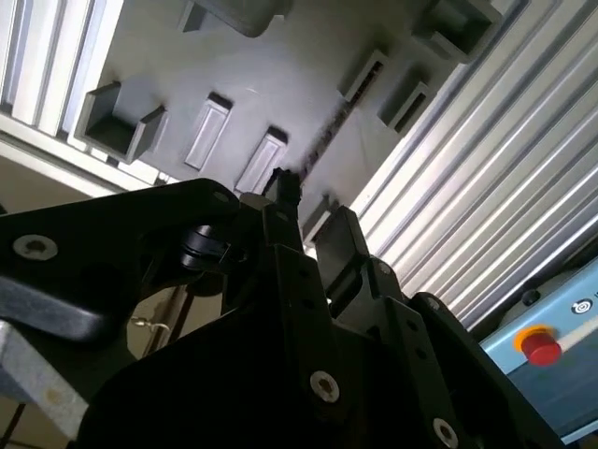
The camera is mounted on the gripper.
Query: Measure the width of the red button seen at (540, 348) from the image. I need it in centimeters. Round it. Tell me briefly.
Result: The red button seen at (540, 348): about 3 centimeters.
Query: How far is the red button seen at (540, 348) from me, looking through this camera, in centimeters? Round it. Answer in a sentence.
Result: It's about 32 centimeters away.
